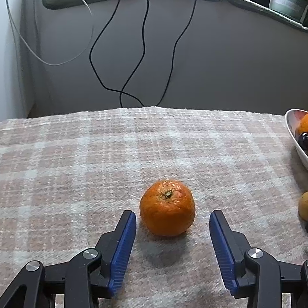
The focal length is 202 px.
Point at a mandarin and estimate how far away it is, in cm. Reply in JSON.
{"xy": [167, 208], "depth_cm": 12.4}
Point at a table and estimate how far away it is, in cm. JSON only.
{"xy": [61, 169], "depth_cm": 16.1}
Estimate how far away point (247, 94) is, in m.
0.621
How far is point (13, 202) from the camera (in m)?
0.127
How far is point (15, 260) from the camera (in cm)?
9.7
